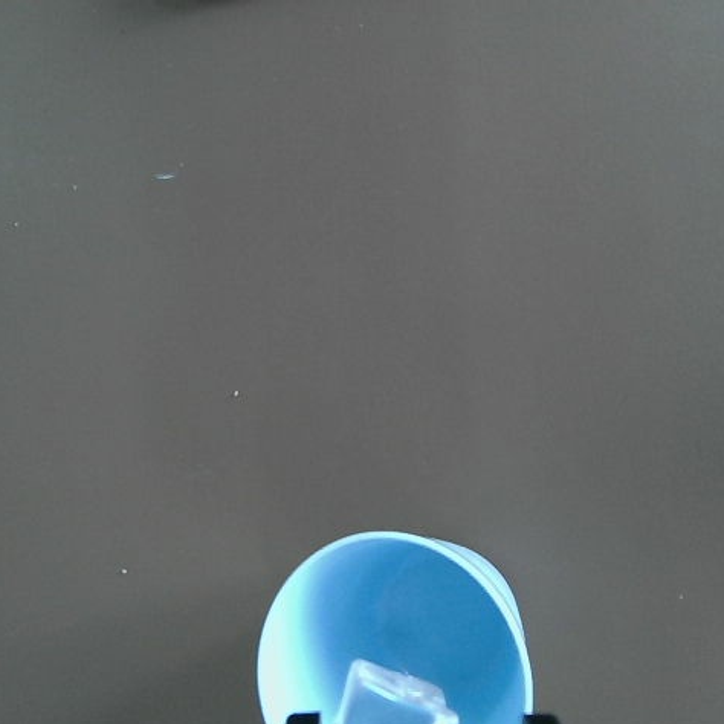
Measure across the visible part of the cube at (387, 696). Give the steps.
Physical size: about 2.3 cm
Edges: (342, 696), (443, 696)
Size in pixels = 443 - 342 = 101 px
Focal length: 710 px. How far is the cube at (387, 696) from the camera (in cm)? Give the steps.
Depth = focal length * physical size / size in pixels = 710 * 2.3 / 101 = 16.2 cm
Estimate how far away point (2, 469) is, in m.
0.337
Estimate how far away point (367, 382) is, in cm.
29.0
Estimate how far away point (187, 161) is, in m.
0.332
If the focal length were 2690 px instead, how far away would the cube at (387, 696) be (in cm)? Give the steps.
Depth = focal length * physical size / size in pixels = 2690 * 2.3 / 101 = 61.3 cm
